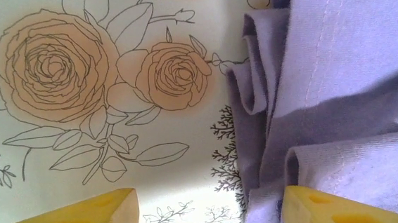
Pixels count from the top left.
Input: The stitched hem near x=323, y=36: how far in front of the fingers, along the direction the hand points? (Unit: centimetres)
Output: Approximately 2.3 centimetres
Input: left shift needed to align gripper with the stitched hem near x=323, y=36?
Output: No
